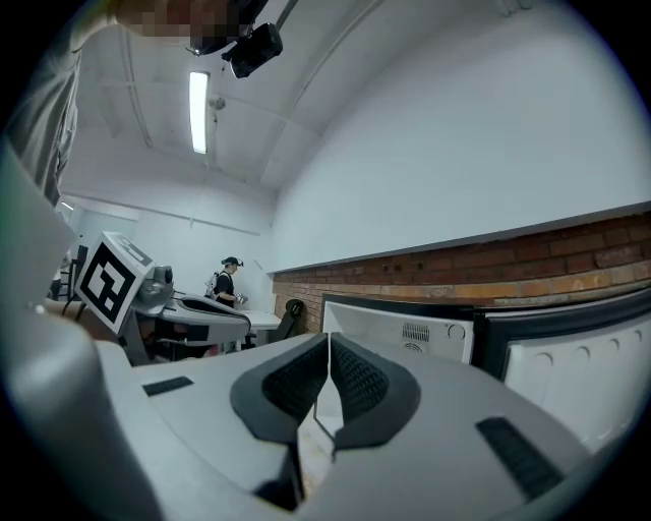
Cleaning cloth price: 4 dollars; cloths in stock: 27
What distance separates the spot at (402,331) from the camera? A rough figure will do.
approximately 0.4 m
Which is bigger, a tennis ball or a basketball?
A basketball is bigger than a tennis ball.
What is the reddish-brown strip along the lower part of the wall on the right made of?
Bricks
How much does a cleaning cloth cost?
4 dollars
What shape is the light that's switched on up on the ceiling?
A long, thin rectangle
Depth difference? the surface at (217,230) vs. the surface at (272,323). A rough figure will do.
approximately 0.6 m
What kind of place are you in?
An indoor room with white walls
